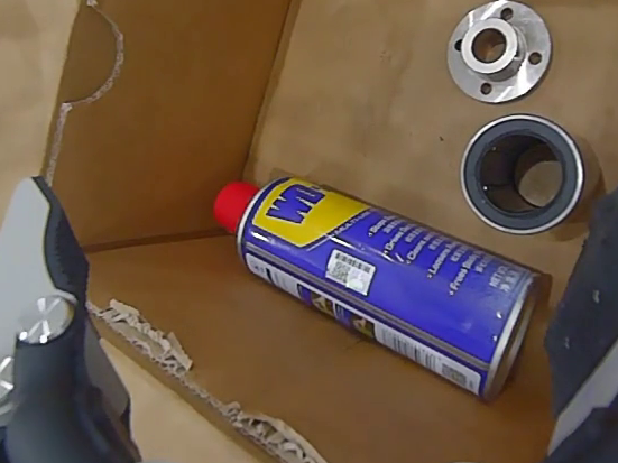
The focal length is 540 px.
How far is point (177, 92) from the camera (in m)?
0.32
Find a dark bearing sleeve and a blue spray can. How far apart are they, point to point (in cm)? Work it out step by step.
Dark bearing sleeve: pixel (524, 172), depth ≈ 27.0 cm
Blue spray can: pixel (379, 281), depth ≈ 26.2 cm
Offset in the image plane ≈ 9.2 cm
Depth offset = 27.0 - 26.2 = 0.8 cm
Distance = √(offset in the image plane² + depth offset²) = √(9.2² + 0.8²) = 9.2 cm
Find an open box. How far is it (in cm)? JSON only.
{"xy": [195, 53], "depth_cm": 31.8}
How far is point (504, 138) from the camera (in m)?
0.23
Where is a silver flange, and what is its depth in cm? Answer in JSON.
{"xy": [499, 47], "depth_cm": 29.7}
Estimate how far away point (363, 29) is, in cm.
34.2
